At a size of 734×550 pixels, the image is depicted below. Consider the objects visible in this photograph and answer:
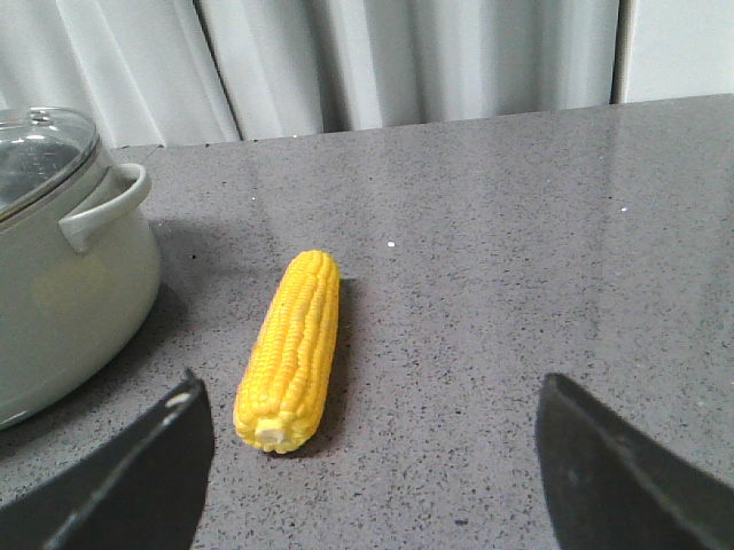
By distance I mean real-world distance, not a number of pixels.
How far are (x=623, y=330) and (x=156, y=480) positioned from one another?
1.089ft

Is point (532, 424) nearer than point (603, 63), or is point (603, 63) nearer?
point (532, 424)

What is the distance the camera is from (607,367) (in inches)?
13.30

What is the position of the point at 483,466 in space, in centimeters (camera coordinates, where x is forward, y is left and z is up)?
(29.8, -5.9, -10.8)

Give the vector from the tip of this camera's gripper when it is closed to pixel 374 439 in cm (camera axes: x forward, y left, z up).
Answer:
(20.4, -0.1, -6.9)

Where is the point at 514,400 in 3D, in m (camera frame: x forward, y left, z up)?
(0.328, -0.083, -0.080)

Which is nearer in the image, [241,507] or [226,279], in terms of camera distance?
[241,507]

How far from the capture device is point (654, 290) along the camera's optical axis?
1.259 feet

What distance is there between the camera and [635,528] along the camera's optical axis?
0.08 metres

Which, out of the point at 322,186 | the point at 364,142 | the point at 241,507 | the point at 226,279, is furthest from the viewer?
the point at 364,142

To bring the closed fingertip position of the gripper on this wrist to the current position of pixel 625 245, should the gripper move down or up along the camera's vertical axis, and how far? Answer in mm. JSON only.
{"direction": "up", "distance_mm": 45}

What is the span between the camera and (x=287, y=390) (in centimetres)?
30.0

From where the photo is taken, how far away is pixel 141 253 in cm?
42.0

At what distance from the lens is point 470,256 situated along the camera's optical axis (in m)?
0.45

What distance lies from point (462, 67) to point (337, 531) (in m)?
0.54

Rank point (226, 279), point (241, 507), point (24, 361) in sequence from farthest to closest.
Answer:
1. point (226, 279)
2. point (24, 361)
3. point (241, 507)

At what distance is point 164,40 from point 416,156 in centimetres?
32.4

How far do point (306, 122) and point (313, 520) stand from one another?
0.53m

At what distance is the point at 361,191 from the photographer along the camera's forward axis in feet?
1.84

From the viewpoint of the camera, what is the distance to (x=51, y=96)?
2.450ft

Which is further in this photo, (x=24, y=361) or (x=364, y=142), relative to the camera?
(x=364, y=142)

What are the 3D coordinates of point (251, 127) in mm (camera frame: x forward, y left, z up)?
(720, 154, 174)

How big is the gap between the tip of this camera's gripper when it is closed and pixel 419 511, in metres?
0.19

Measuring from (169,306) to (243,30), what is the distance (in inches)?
13.96

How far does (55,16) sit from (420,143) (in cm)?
47.2

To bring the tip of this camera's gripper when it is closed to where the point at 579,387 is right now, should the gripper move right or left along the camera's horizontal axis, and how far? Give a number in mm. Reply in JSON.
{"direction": "right", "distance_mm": 40}

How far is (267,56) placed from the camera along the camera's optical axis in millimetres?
659
